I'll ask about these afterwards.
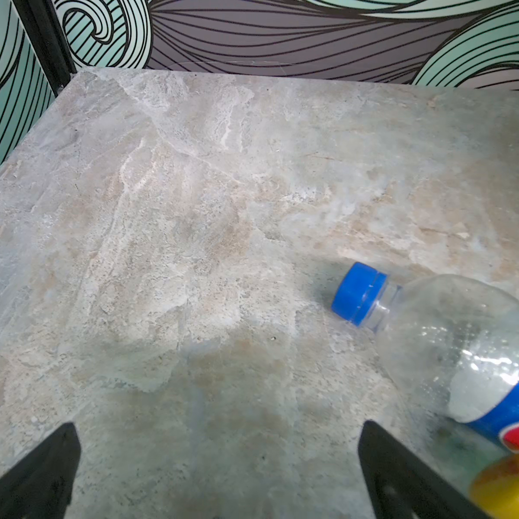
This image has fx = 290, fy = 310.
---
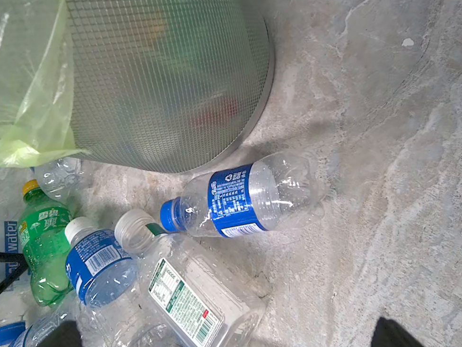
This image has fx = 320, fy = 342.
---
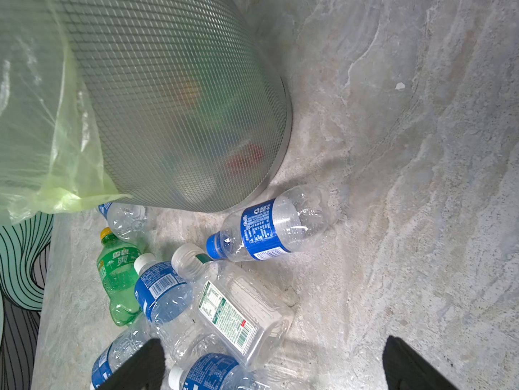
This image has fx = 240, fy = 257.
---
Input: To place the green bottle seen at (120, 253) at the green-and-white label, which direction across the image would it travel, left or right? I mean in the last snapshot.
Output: right
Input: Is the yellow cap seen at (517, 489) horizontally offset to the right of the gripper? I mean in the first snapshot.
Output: yes
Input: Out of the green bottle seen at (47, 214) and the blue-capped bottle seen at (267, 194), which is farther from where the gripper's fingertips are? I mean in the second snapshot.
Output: green bottle
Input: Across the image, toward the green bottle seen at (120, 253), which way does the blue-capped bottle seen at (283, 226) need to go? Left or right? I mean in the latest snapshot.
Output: left
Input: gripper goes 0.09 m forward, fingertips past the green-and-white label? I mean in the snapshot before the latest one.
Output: no
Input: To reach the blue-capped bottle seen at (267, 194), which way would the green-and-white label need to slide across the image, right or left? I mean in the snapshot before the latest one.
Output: right
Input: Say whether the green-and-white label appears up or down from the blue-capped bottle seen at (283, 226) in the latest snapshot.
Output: down
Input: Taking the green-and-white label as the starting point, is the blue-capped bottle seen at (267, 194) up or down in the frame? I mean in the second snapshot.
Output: up
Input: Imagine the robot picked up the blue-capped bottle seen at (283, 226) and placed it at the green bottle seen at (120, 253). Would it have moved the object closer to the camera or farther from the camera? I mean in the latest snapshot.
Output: farther
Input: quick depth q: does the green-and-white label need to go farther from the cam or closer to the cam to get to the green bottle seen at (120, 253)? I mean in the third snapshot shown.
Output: farther
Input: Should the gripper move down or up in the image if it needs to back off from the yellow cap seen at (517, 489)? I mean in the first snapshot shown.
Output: up
